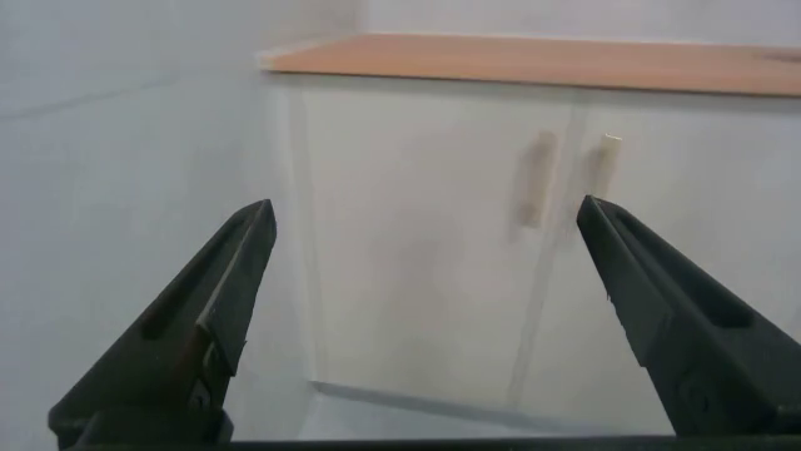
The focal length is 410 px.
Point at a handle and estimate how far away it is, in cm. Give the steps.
Location: (541, 160)
Edges: (527, 226), (546, 131)
Size in the image = √((546 - 527)² + (226 - 131)²) = 97 px
Physical size ≈ 14.6 cm
Distance from the camera = focal length × physical size / size in the image = 410 × 14.6 / 97 = 61.7 cm
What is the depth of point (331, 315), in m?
0.766
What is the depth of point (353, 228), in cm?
66.9
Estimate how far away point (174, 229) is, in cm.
43.9
